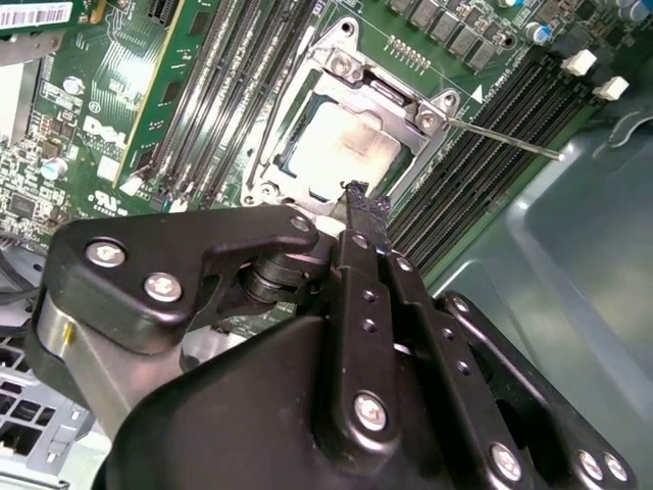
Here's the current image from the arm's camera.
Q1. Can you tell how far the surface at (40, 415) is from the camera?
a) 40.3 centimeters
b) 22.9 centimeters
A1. b) 22.9 centimeters

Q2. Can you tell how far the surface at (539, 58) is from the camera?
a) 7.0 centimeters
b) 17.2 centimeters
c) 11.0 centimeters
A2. b) 17.2 centimeters

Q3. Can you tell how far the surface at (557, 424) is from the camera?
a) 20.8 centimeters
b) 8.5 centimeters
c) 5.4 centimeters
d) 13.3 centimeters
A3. b) 8.5 centimeters

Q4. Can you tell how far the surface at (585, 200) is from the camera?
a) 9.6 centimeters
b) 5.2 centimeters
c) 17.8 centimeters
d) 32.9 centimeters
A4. c) 17.8 centimeters

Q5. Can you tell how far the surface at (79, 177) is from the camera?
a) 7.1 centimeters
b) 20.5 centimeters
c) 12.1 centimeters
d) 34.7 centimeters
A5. b) 20.5 centimeters

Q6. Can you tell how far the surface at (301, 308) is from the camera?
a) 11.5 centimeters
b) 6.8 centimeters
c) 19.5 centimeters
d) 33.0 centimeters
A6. a) 11.5 centimeters

